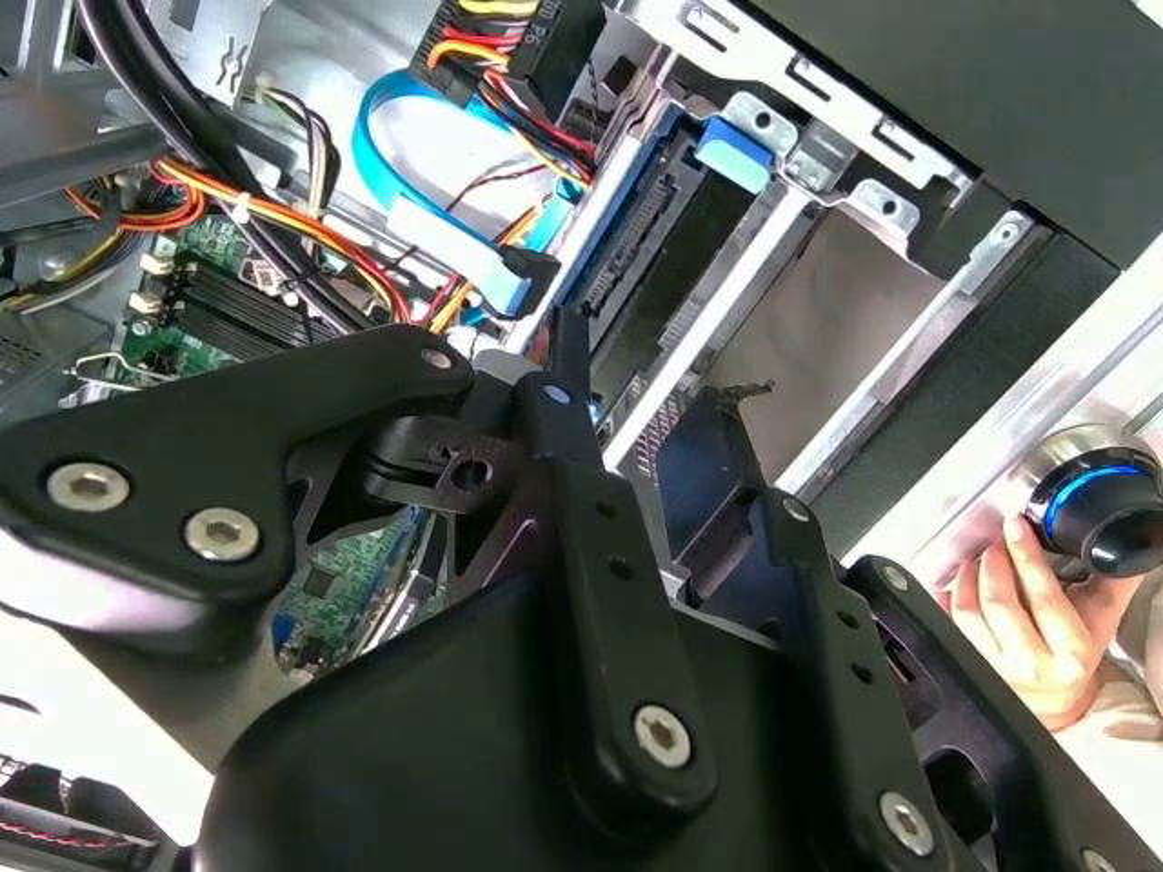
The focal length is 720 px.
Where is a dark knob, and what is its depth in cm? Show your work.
Pixel: (1103, 516)
Edge pixels: (1103, 467), (1103, 573)
Size in pixels = 573 - 467 = 106 px
Real size: about 5.2 cm
Depth = focal length * real size / size in pixels = 720 * 5.2 / 106 = 35.3 cm
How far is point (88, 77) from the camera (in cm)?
22.0
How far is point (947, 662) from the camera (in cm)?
10.4
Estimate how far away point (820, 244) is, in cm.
28.9
